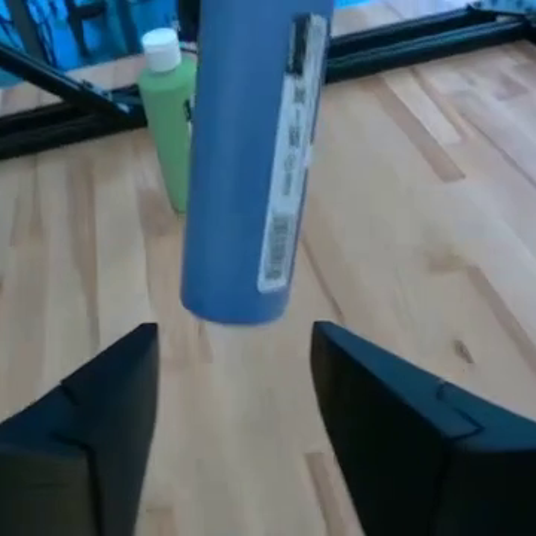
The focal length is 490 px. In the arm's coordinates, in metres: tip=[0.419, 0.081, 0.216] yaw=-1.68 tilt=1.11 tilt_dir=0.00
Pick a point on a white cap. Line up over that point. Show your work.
White cap: pixel (161, 39)
Where the gripper would land: below the picture
Error right in the picture ≈ -0.053 m
Error up in the picture ≈ 0.315 m
Picture right, in the arm's axes = (cos(yaw), sin(yaw)) = (cos(-1.68), sin(-1.68)) = (-0.109, -0.994)
Picture up, in the arm's axes = (-sin(yaw), cos(yaw)) = (0.994, -0.109)
Move = error right × picture right + error up × picture up = -0.053 × (-0.109, -0.994) + 0.315 × (0.994, -0.109) = (0.319, 0.018) m
Target = tip + move = (0.419, 0.081) + (0.319, 0.018) = (0.738, 0.099) m
Length of the move = √(0.319² + 0.018²) = 0.320 m
Lined up already (within 0.02 m)? 0.320 ≥ 0.02, so no
